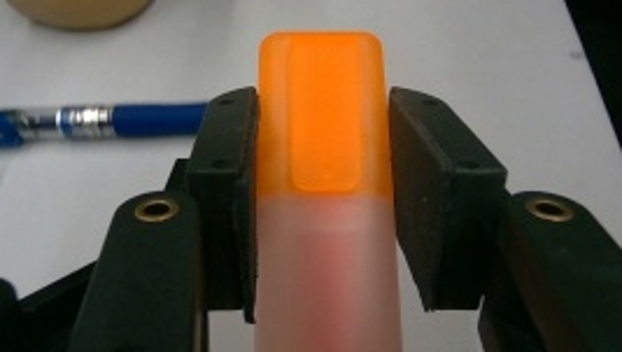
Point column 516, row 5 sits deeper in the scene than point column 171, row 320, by 163 mm.
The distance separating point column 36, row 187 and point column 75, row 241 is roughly 29 mm.
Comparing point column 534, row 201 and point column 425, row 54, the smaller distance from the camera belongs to point column 534, row 201.
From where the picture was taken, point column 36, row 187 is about 171 mm away.
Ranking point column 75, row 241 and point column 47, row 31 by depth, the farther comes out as point column 47, row 31.
